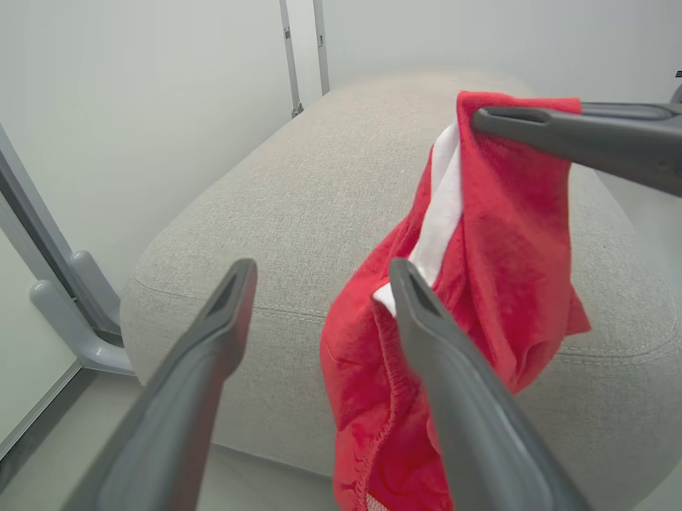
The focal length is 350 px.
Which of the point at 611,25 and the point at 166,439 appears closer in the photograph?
the point at 166,439

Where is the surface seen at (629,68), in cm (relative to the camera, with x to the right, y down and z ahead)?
(88.4, -57.2, 102.1)

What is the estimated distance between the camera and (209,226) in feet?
1.28

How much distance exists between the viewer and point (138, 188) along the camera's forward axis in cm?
69.6

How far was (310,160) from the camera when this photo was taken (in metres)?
0.48

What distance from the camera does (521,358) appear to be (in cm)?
15.6

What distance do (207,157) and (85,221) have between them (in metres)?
0.38

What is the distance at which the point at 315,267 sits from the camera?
316mm

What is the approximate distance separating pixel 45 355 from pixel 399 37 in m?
1.34

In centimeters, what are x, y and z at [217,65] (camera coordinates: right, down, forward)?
(-33.1, -51.3, 90.5)

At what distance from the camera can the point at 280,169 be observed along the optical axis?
1.569 feet

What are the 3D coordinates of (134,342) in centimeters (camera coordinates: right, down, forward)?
(-22.1, 9.3, 36.7)

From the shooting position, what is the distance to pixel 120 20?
606mm

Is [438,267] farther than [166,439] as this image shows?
Yes

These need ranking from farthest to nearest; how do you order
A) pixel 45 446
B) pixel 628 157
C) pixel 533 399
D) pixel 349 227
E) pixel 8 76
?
pixel 45 446 → pixel 8 76 → pixel 349 227 → pixel 533 399 → pixel 628 157

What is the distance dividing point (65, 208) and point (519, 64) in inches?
51.57

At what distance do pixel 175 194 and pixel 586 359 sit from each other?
0.82m

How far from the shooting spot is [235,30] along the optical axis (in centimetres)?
96.6

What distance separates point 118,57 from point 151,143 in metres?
0.17

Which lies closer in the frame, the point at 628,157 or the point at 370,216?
the point at 628,157

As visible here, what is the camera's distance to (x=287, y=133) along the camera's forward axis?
2.154ft

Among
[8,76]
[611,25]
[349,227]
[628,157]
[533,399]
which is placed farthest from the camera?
[611,25]

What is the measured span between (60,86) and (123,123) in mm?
128
